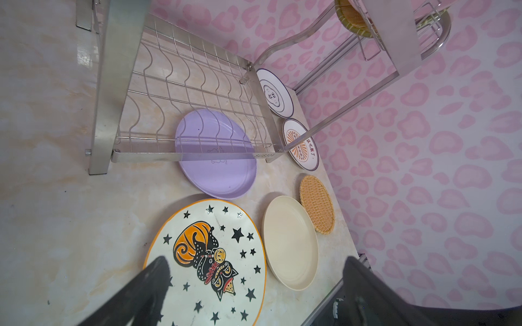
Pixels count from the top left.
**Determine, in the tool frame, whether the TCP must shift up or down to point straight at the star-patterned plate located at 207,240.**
down

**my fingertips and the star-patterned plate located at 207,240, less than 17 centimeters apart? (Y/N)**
N

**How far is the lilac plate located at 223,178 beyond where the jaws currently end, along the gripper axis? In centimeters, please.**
28.3

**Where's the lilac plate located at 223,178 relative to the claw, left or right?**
left

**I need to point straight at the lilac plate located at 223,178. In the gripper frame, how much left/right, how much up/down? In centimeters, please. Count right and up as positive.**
[-6.2, -12.0]

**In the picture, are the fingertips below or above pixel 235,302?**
above

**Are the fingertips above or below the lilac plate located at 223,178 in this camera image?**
below

